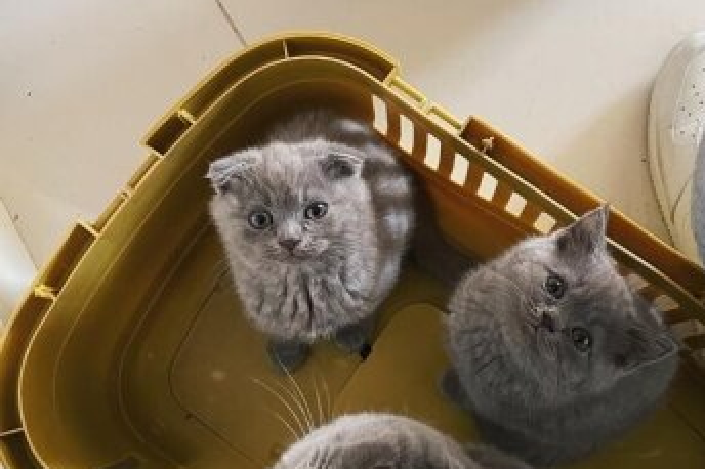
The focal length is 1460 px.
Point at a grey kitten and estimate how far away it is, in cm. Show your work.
Location: (556, 347)
Endpoints: (550, 236), (562, 461)
Size in the image = √((562 − 550)² + (461 − 236)²) = 225 px
Actual size ≈ 14.7 cm
Depth = focal length × actual size ÷ size in the image = 1460 × 14.7 ÷ 225 = 95.4 cm
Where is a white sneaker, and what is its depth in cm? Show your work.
Location: (681, 128)
Endpoints: (673, 242), (697, 31)
Size in the image = √((697 − 673)² + (242 − 31)²) = 212 px
Actual size ≈ 16.2 cm
Depth = focal length × actual size ÷ size in the image = 1460 × 16.2 ÷ 212 = 111.6 cm
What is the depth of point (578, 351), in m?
0.930
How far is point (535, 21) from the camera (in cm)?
116.6
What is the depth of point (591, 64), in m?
1.161
